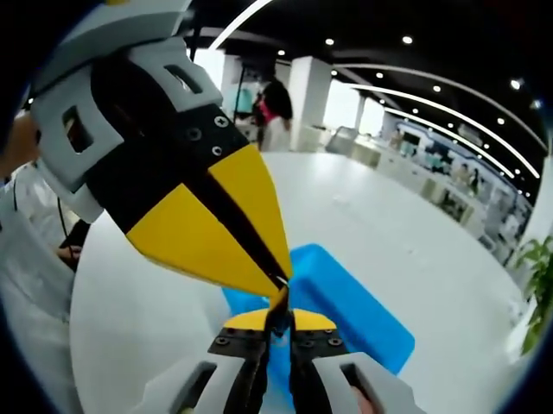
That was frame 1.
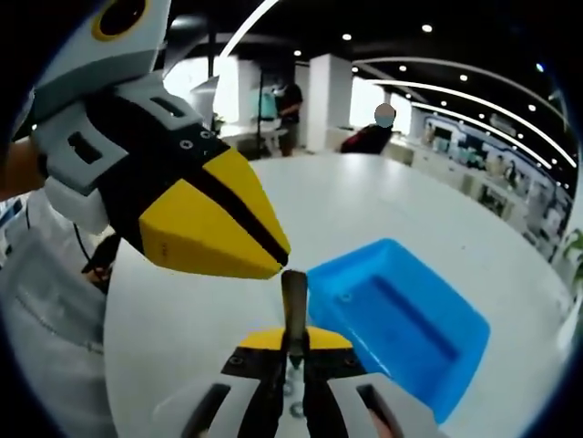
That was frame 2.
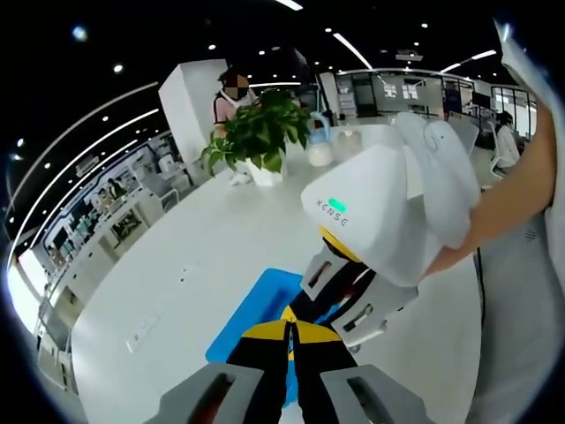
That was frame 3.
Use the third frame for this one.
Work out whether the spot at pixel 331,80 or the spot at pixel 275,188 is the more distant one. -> The spot at pixel 331,80 is the more distant one.
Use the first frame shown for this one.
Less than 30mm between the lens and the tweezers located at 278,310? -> nope
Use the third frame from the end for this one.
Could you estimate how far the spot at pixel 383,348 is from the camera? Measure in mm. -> Its depth is about 135mm.
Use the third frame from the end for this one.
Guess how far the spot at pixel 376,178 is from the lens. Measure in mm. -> Approximately 762mm.
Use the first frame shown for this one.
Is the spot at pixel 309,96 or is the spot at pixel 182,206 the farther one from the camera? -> That's the spot at pixel 309,96.
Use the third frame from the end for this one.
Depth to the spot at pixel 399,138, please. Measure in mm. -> Its depth is about 3600mm.
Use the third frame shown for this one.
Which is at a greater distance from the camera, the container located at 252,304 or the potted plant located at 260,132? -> My answer is the potted plant.
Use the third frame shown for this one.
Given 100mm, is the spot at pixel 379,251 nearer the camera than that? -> yep
